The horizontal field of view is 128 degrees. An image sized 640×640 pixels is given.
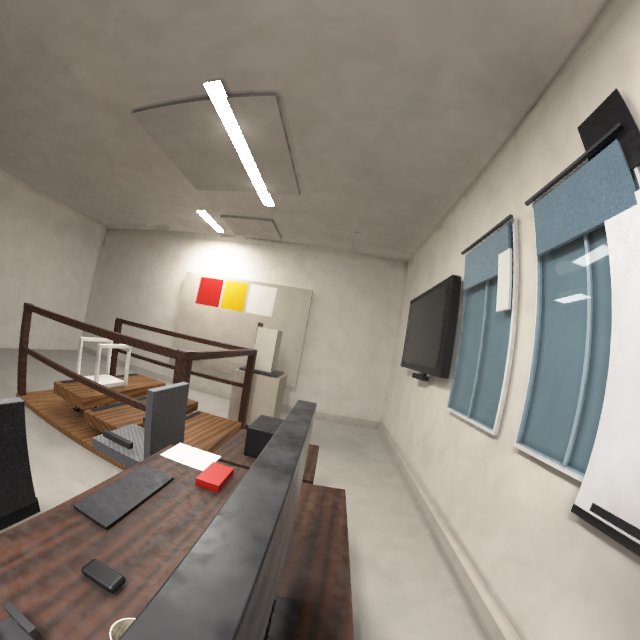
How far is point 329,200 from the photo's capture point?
12.157 ft

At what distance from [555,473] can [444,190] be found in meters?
2.955

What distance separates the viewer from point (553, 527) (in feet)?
2.533

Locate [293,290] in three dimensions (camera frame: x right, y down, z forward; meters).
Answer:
(-0.514, -0.572, 5.521)

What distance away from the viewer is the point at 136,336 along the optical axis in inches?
226.21

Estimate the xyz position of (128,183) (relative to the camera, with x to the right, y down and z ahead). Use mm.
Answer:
(-3143, -2240, 3595)

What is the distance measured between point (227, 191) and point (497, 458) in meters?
4.447

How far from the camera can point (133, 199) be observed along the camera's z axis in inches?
166.52

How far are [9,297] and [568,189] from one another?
810.1 cm

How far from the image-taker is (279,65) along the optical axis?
1529 mm

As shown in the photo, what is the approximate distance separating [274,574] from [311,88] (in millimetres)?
2632

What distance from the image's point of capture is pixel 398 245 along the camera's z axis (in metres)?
4.839

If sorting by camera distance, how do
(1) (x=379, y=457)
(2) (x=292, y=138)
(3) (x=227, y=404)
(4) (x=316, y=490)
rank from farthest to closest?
(3) (x=227, y=404), (1) (x=379, y=457), (2) (x=292, y=138), (4) (x=316, y=490)

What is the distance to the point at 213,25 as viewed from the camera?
1.108 metres

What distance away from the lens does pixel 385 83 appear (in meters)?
1.578

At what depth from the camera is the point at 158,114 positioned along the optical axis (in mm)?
2009

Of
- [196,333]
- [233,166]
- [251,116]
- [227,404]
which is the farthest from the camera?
[196,333]

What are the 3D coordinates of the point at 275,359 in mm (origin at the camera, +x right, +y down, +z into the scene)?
(-699, 621, 4438)

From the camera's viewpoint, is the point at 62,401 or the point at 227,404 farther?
the point at 227,404

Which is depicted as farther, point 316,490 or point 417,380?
point 417,380

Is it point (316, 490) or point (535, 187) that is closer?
point (316, 490)

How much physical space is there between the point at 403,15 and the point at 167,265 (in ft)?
20.838

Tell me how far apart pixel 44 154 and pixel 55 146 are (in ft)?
1.604
